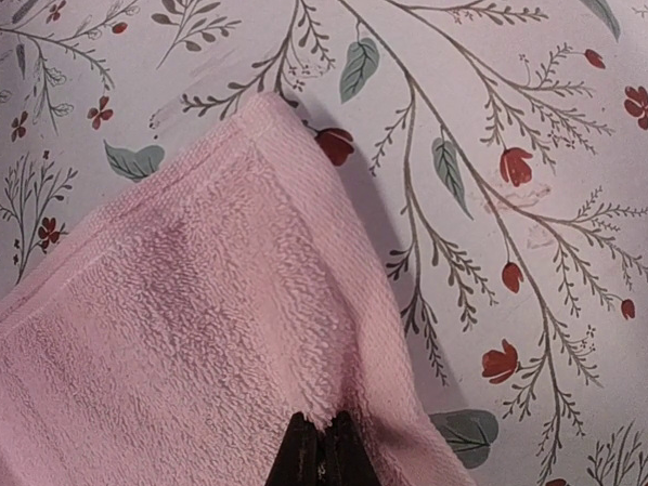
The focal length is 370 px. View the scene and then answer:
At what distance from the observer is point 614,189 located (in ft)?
0.293

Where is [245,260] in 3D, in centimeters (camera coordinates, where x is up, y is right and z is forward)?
(-0.5, -2.1, 9.9)

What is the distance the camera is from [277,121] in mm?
101

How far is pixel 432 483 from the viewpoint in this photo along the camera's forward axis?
0.283 ft

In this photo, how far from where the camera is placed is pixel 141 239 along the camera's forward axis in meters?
0.102

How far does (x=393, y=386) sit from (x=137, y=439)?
84mm

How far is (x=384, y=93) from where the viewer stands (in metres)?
0.100

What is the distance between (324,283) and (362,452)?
1.70 inches

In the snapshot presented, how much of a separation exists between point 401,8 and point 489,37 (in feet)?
0.098

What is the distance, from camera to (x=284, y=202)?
0.322 feet

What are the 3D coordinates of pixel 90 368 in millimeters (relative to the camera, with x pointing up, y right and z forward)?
(-42, -78, 102)

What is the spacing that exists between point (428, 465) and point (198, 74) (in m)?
0.138

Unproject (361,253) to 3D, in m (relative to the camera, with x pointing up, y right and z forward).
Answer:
(-0.003, 0.010, 0.095)

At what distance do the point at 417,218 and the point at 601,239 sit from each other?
0.194 ft

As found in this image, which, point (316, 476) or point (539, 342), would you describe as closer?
point (316, 476)

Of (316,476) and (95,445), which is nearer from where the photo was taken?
(316,476)

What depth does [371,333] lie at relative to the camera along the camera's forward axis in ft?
0.304

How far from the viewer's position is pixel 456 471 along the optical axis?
3.33 inches

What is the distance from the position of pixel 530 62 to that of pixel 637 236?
6.5 cm

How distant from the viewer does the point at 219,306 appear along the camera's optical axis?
98mm
